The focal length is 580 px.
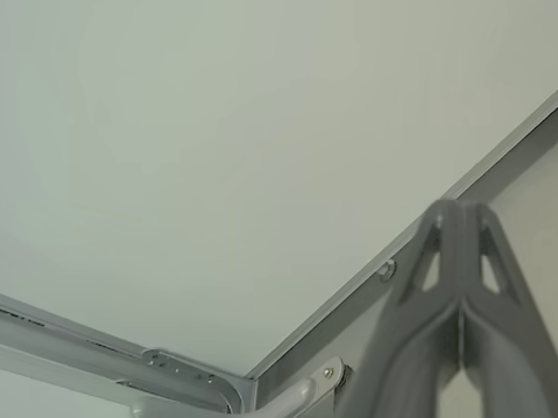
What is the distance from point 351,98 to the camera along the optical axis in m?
0.687

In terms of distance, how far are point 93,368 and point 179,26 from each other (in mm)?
529

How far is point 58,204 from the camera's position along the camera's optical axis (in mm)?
801

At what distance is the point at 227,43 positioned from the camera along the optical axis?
65.5cm

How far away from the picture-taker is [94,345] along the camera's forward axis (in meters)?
0.949

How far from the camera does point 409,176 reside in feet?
2.475

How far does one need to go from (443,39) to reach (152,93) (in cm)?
33.8

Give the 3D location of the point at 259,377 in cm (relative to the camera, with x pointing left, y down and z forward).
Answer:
(2.8, 28.9, 104.2)

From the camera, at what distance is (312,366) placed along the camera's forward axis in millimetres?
1011

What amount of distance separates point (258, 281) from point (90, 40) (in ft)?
1.301

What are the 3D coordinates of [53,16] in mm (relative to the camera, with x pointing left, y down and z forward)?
(225, -198, 648)

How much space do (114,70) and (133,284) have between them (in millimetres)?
328

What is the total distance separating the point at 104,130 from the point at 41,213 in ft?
0.504

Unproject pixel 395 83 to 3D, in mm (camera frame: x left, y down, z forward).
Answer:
(-137, -151, 672)

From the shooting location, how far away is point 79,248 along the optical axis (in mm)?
845

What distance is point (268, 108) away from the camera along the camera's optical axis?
702 millimetres

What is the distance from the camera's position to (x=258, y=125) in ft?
2.353

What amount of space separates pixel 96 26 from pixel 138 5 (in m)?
0.051
